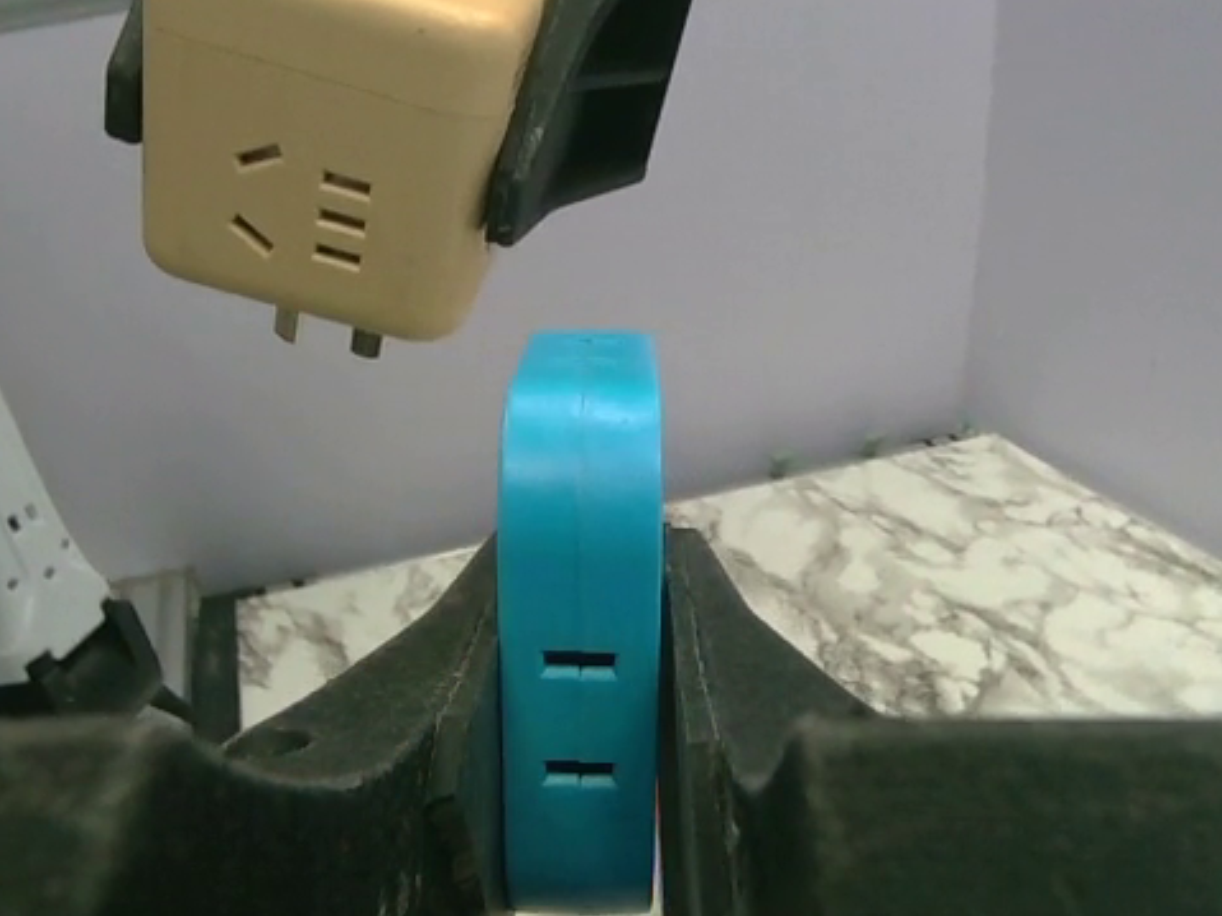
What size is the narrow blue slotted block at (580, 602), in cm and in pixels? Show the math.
True size ≈ 6.5 cm
Opposite edges: (580, 332), (580, 912)
Size in pixels = 912 − 332 = 580 px
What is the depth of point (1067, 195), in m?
0.853
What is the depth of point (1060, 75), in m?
0.831
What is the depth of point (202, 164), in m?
0.156
